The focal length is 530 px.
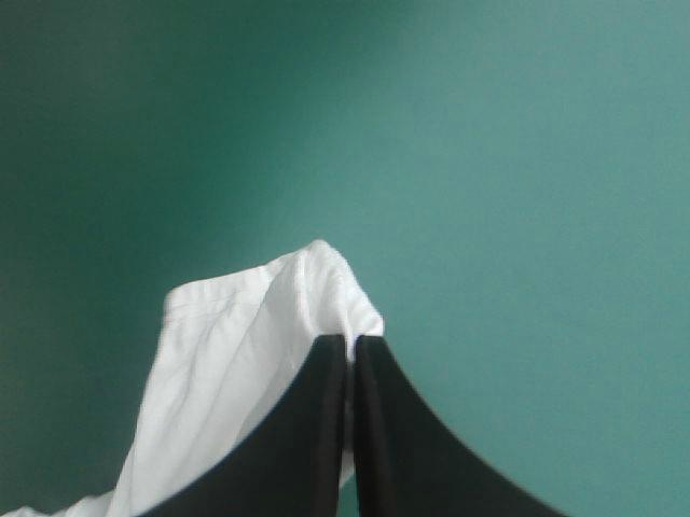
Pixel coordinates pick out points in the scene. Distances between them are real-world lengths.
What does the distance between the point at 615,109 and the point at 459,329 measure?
151mm

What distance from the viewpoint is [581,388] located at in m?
0.269

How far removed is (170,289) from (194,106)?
10.2 centimetres

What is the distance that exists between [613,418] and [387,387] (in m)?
0.223

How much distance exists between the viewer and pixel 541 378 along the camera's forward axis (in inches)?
10.62

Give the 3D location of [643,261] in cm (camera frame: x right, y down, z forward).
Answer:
(15.7, 1.5, 28.2)

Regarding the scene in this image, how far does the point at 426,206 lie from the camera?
0.287 meters

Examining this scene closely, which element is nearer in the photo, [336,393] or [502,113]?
[336,393]

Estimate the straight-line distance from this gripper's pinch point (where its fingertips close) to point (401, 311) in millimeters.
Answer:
157

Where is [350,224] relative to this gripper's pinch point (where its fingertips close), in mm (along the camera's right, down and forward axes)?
(2, -37, 163)

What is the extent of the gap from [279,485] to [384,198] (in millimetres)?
230

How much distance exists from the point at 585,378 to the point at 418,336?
0.086 m

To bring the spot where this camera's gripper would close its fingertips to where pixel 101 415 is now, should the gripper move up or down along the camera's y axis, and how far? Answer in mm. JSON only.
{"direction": "down", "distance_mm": 57}

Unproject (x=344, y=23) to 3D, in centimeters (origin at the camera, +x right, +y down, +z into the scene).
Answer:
(0.0, -12.1, 30.6)

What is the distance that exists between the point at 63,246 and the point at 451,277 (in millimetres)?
204

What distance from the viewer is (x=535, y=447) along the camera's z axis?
26.3 centimetres

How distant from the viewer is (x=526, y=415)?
266 mm

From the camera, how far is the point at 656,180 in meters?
0.290

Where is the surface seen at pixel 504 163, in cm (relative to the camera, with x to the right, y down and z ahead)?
(8.7, -3.9, 29.2)

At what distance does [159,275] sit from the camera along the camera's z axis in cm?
27.8

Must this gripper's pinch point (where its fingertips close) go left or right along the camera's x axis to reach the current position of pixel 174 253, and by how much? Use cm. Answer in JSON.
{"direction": "left", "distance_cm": 9.1}

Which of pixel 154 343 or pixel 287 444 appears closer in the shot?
pixel 287 444

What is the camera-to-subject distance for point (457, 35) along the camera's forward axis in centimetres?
30.6

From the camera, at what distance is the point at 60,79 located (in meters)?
0.298

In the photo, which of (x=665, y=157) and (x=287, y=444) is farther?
(x=665, y=157)
